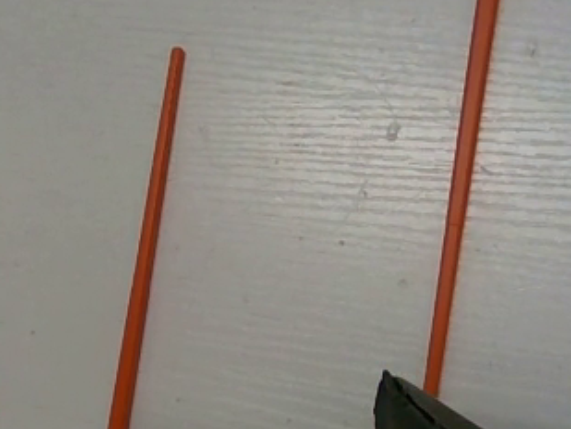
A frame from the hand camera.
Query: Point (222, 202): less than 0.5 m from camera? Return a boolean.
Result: True
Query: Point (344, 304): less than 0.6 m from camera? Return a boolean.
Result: True
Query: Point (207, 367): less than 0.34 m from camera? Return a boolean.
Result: True
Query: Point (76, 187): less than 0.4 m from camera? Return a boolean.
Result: True
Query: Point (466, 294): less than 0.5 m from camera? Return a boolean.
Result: True
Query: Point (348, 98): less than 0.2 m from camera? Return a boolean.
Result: False
